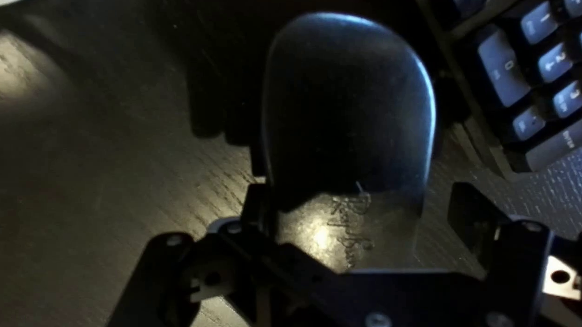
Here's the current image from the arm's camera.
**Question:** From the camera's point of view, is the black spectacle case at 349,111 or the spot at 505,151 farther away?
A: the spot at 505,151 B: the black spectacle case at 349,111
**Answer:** A

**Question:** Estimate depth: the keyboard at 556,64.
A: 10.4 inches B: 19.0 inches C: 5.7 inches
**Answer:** C

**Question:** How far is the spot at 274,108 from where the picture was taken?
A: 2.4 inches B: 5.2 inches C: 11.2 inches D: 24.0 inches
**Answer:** B

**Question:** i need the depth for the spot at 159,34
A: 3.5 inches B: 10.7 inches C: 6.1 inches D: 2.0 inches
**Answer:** C

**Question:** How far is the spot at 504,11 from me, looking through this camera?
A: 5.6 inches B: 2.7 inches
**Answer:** A

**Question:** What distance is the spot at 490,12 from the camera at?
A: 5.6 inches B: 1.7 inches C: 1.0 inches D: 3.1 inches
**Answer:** A

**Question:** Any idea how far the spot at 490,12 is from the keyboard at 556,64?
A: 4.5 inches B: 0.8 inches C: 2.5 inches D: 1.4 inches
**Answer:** D

